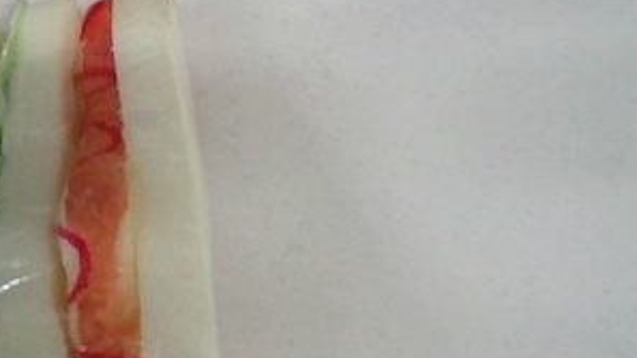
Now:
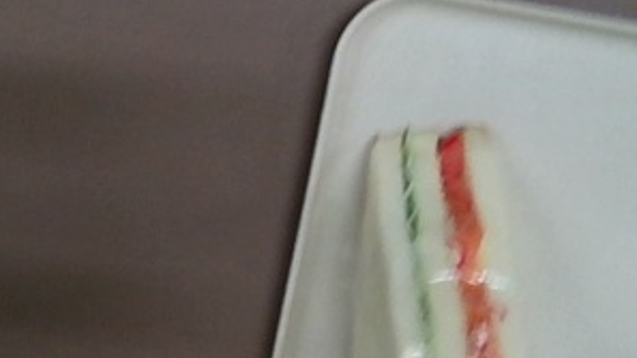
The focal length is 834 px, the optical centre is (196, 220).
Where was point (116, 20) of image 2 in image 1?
out of view
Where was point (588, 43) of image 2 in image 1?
out of view
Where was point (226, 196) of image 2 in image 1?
out of view
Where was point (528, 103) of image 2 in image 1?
out of view
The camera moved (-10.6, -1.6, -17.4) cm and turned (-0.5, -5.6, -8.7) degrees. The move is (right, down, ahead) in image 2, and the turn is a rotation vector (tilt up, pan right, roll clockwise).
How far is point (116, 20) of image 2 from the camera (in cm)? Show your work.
In image 1: out of view, so can't triangulate
Depth ≈ 35.6 cm
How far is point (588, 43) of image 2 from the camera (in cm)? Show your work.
In image 1: out of view, so can't triangulate
Depth ≈ 34.1 cm
